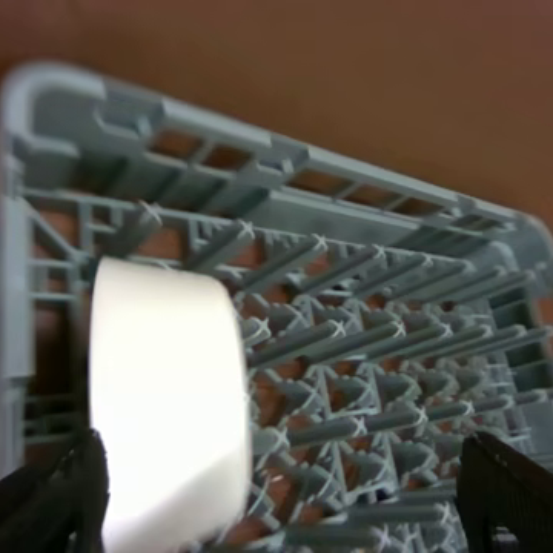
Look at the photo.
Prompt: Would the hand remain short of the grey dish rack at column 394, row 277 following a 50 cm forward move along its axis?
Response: No

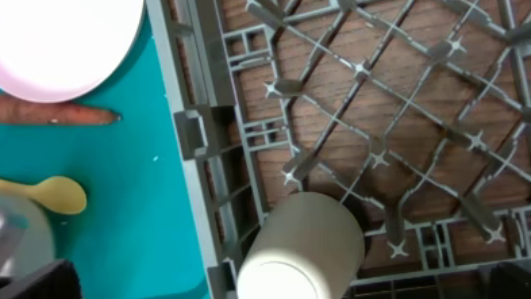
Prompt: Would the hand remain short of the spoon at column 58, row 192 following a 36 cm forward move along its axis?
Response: No

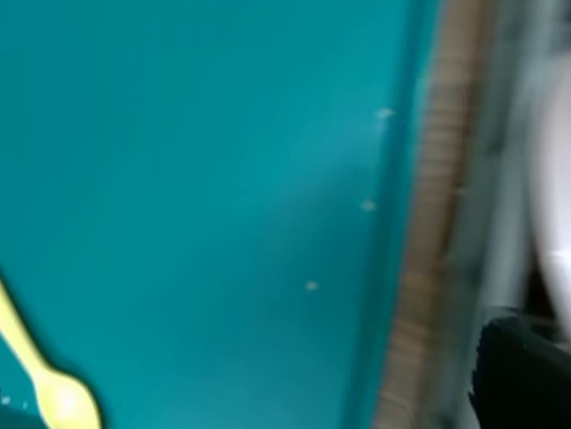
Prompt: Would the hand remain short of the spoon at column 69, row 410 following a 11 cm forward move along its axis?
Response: Yes

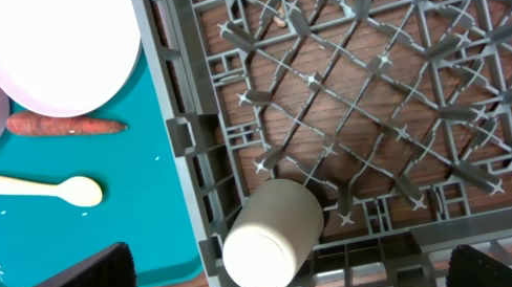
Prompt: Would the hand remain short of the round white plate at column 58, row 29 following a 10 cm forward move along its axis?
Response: Yes

